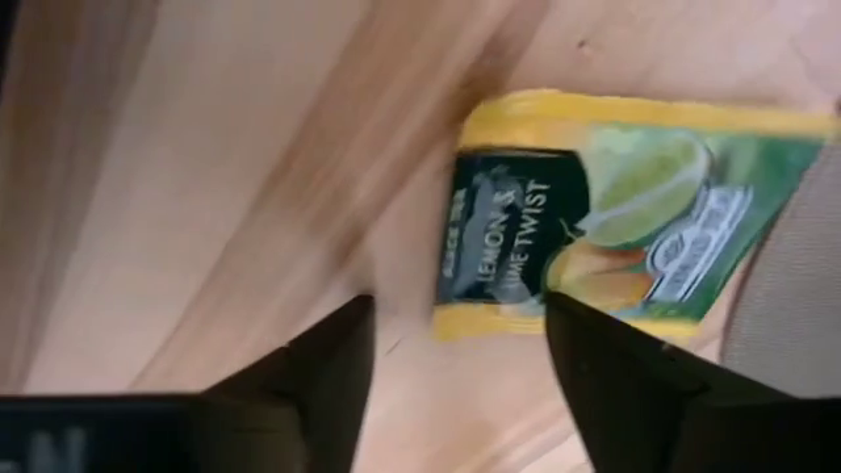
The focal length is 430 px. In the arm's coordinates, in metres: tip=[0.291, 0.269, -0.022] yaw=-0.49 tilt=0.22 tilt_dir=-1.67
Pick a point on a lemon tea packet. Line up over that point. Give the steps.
Lemon tea packet: at (620, 195)
Spot straight below the gripper: (463, 314)
Gap right in the picture ~ 0.029 m
Gap up in the picture ~ 0.037 m
Picture right, in the arm's axes = (cos(yaw), sin(yaw)) = (cos(-0.49), sin(-0.49)) = (0.882, -0.471)
Picture up, in the arm's axes = (-sin(yaw), cos(yaw)) = (0.471, 0.882)
Move = gap right * picture right + gap up * picture up = 0.029 * (0.882, -0.471) + 0.037 * (0.471, 0.882) = (0.043, 0.019) m
New position = tip + move = (0.291, 0.269) + (0.043, 0.019) = (0.334, 0.288) m
Length of the move = sqrt(0.043**2 + 0.019**2) = 0.047 m
Already lined up (within 0.02 m)? 0.047 >= 0.02, so no
